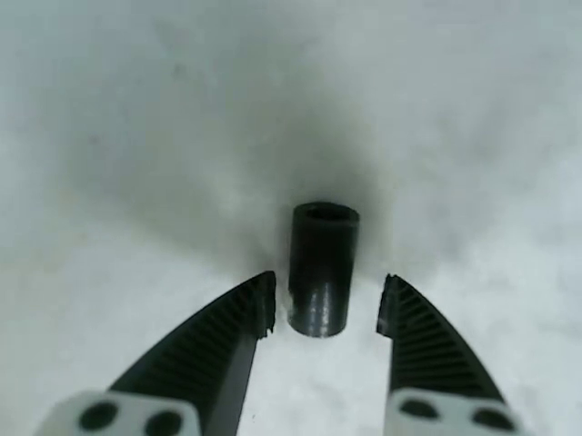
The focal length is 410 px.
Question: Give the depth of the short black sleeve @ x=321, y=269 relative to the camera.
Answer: Estimated at 11 cm.

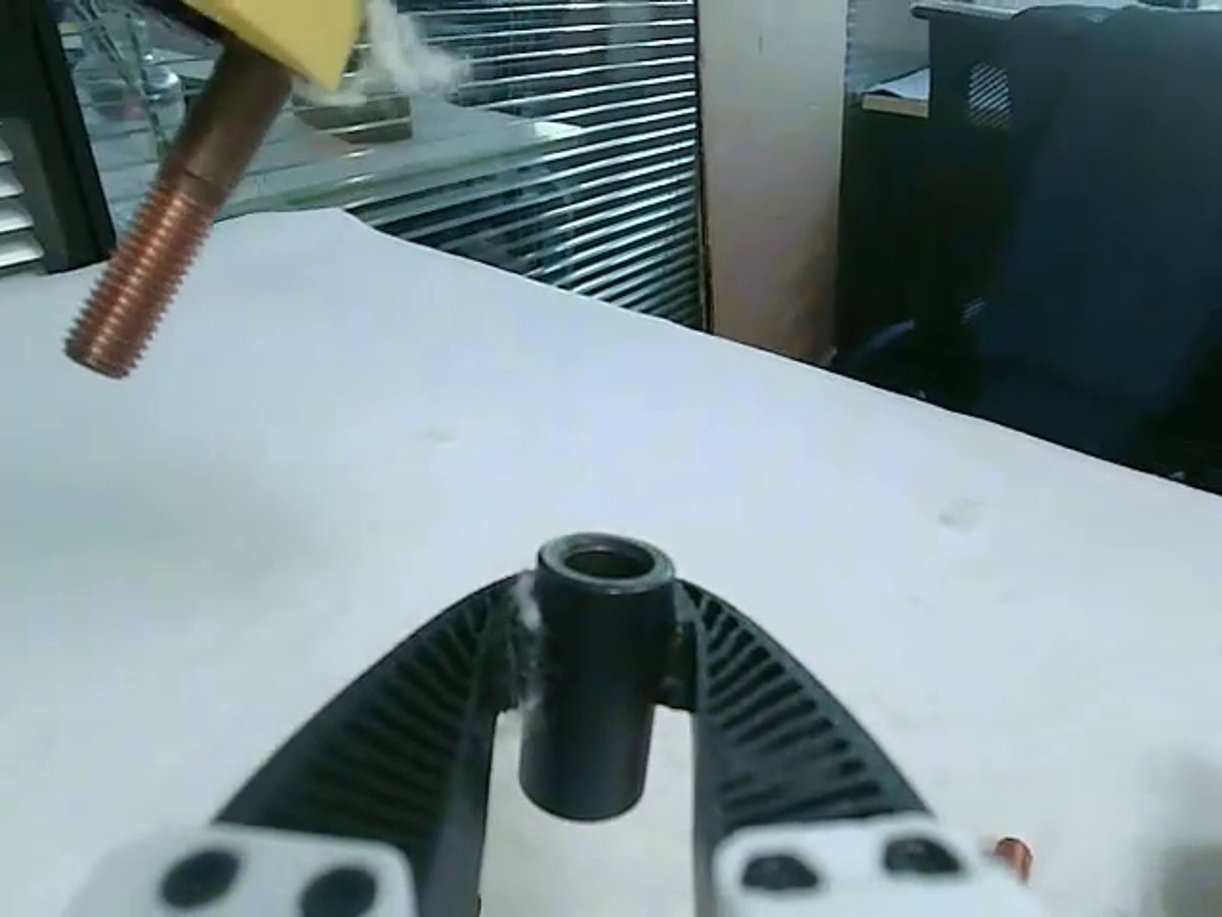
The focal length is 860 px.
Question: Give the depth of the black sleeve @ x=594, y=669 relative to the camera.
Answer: Estimated at 12 cm.

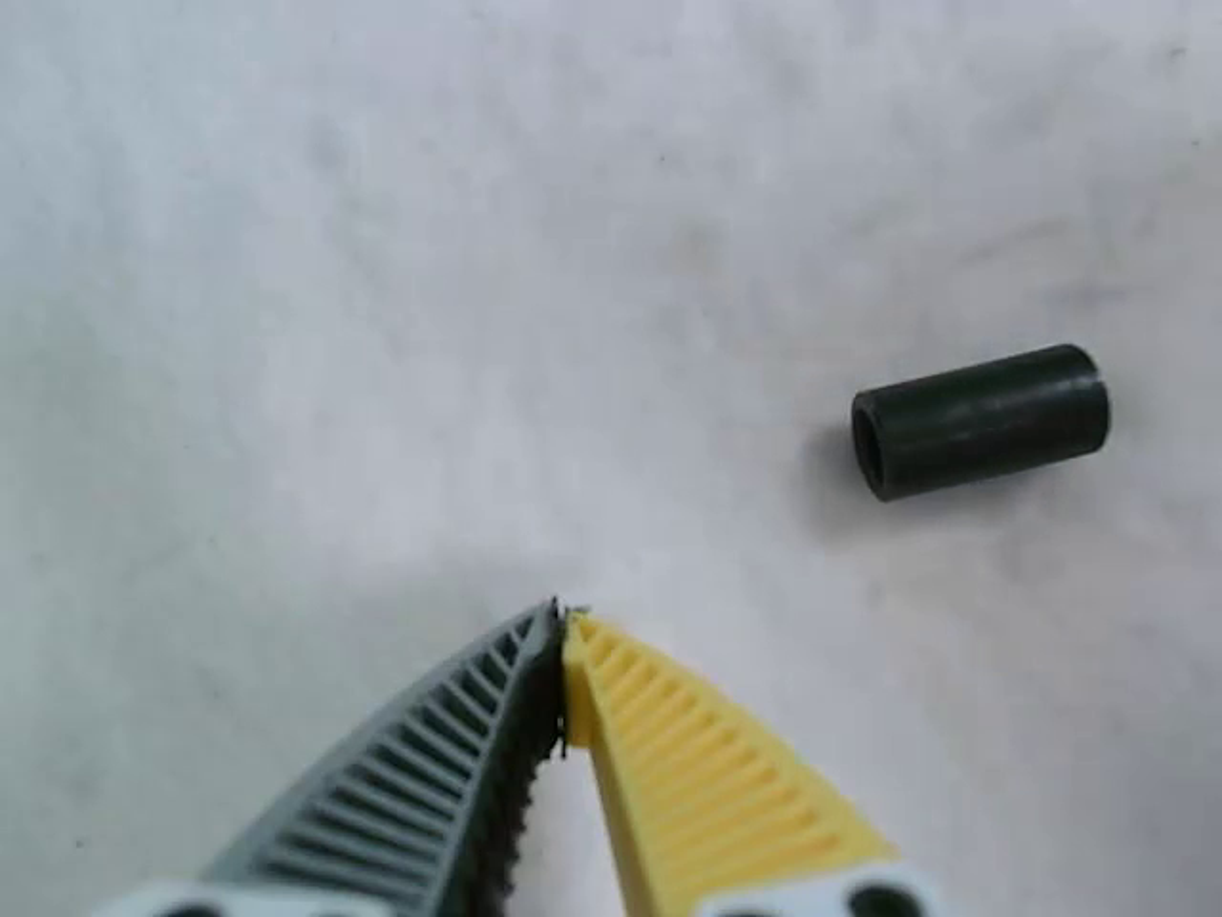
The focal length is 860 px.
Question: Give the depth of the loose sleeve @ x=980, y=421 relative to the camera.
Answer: Estimated at 13 cm.

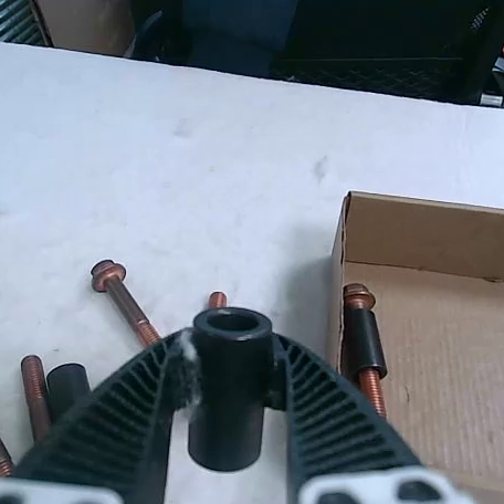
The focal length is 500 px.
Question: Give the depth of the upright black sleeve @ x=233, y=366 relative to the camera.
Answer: Estimated at 12 cm.

